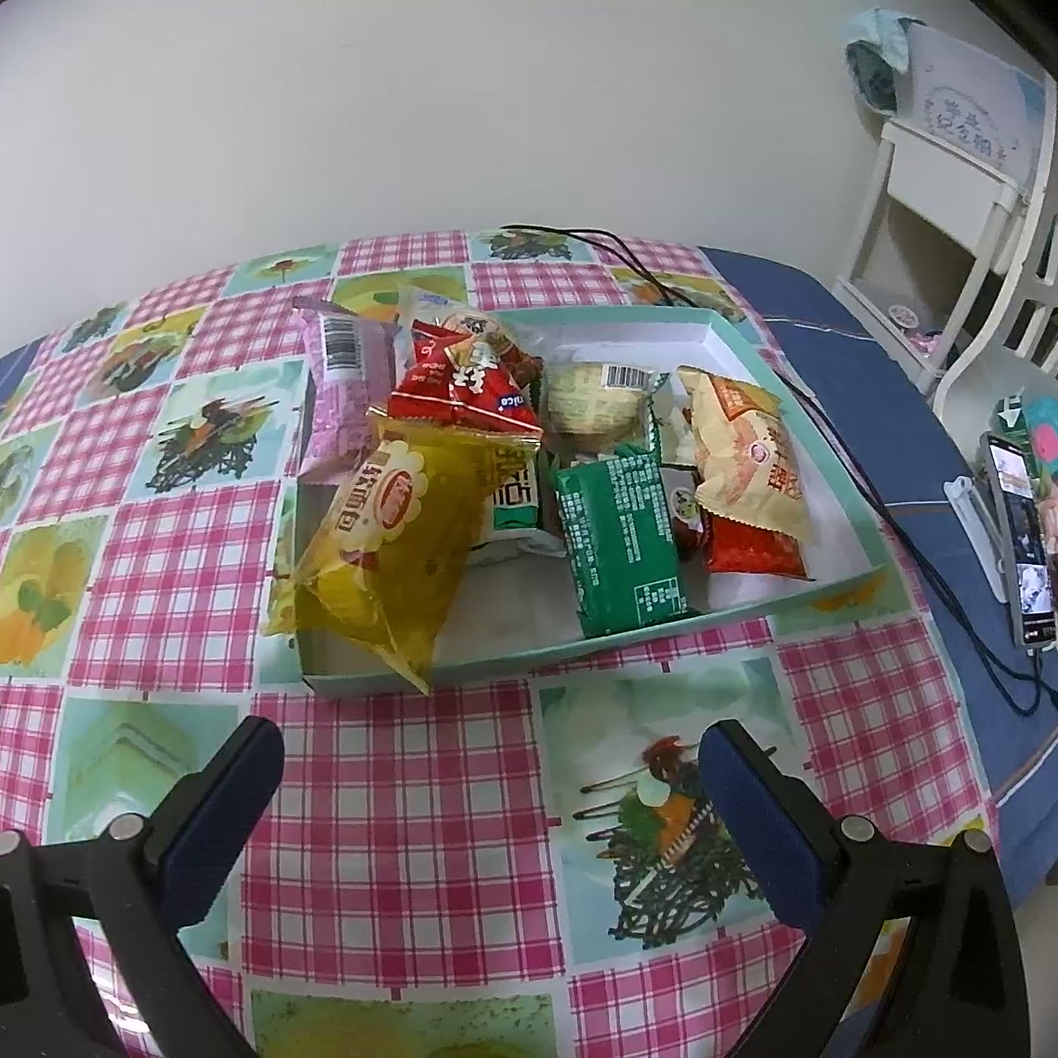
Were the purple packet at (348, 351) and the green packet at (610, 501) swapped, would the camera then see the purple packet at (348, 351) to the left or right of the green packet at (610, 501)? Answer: Right
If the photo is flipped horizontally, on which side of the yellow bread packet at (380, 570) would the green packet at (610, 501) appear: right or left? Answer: Left
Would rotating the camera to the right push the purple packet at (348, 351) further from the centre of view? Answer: Yes
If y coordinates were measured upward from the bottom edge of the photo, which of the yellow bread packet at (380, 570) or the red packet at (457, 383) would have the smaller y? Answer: The yellow bread packet
